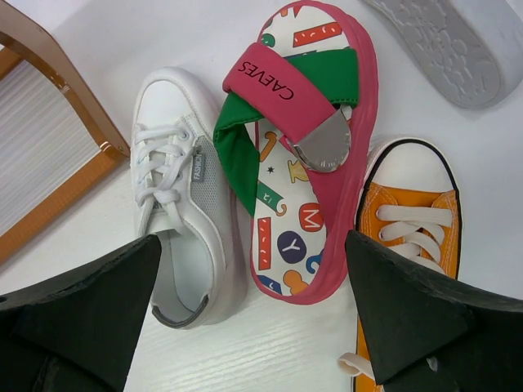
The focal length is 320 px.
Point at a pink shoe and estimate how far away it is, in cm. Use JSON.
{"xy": [306, 163], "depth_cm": 21.1}
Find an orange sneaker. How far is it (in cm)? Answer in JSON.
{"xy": [404, 237], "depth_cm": 23.7}
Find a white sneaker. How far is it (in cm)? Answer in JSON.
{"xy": [176, 196], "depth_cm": 24.5}
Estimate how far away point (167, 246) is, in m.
0.30
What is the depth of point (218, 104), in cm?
32.4
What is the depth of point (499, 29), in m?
0.22
